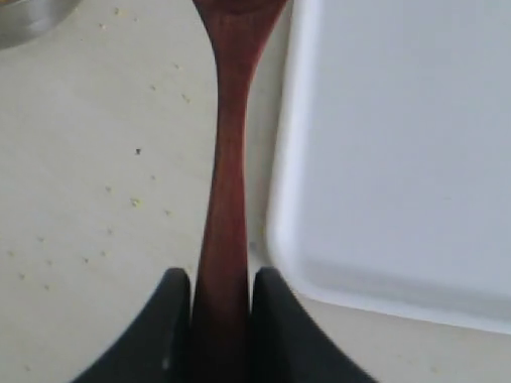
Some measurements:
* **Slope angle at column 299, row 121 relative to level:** 21°
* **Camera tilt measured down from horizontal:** 69°
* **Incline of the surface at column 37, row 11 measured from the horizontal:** 78°
